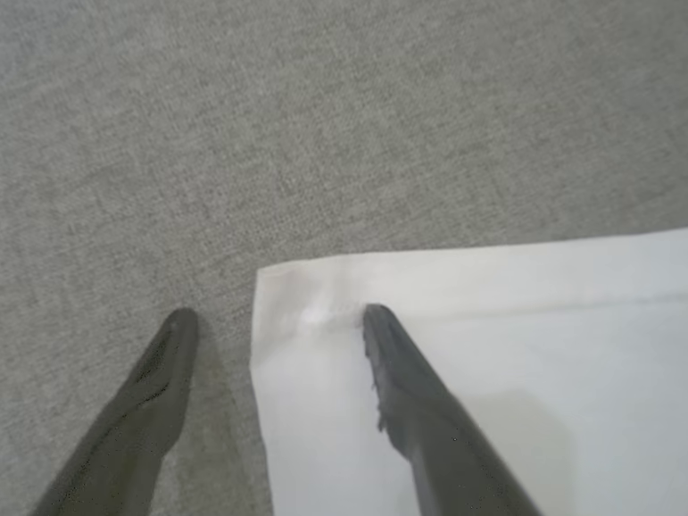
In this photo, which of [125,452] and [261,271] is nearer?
[125,452]

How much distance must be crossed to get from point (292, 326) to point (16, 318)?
0.06 meters

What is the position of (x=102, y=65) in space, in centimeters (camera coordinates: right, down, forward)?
(-5.9, -4.8, 10.1)

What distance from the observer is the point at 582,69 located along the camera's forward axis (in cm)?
12.6

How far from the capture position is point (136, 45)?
10.4 cm

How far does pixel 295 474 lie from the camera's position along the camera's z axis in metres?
0.10

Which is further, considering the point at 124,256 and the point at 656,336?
the point at 656,336

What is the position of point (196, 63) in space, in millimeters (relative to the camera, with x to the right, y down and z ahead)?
(-36, -48, 106)

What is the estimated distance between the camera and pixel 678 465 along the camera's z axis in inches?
4.49

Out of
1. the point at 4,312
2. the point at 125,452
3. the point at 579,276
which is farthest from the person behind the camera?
the point at 579,276

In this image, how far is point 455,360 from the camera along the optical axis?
107 mm

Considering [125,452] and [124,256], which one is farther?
[124,256]

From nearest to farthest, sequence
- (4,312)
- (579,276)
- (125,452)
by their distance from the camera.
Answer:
1. (125,452)
2. (4,312)
3. (579,276)

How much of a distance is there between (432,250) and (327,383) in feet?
0.13

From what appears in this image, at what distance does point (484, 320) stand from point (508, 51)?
2.79 inches

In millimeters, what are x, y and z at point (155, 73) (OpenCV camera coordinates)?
(-46, -46, 104)

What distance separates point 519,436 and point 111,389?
97 millimetres

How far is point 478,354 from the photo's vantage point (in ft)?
0.35

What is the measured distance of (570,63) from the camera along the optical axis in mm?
126

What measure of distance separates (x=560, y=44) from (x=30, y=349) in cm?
15.4

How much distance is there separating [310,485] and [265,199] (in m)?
0.07

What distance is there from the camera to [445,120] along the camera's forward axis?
4.56 inches

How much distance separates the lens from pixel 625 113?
127 mm
